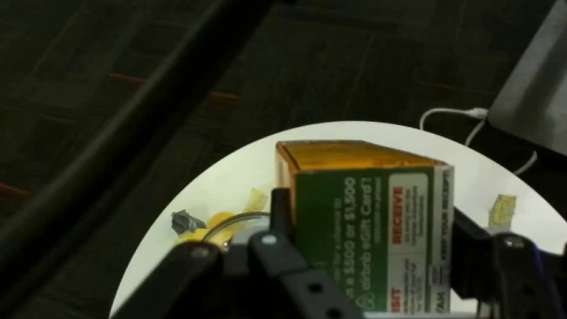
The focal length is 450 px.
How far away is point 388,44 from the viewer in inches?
68.14

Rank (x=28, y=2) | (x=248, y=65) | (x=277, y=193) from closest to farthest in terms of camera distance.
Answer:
(x=277, y=193), (x=248, y=65), (x=28, y=2)

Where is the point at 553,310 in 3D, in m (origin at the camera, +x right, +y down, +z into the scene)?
(0.055, 0.031, 0.092)

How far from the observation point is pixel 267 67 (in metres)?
1.773

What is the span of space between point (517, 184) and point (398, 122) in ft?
3.181

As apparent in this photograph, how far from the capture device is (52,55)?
2041 mm

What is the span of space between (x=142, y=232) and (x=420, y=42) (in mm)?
1225

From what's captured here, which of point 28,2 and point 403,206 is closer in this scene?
point 403,206

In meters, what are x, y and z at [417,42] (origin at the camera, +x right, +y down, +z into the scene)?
(0.505, -0.441, 1.711)

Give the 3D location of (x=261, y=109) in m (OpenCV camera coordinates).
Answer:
(-0.083, -0.187, 1.662)

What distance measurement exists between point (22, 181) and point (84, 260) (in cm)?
47.6

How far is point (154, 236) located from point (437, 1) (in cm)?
160.7

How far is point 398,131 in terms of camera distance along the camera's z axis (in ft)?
2.128

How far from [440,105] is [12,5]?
2181 mm

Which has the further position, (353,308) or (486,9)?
(486,9)

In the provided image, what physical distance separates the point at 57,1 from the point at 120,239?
1.458 meters

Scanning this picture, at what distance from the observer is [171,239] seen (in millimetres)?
618

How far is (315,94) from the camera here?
65.29 inches

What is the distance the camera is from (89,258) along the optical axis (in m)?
1.460

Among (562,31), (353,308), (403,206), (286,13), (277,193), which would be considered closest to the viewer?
(353,308)

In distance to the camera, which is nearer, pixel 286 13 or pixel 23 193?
pixel 23 193

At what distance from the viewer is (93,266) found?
4.729 ft

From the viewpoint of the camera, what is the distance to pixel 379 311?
0.459 ft
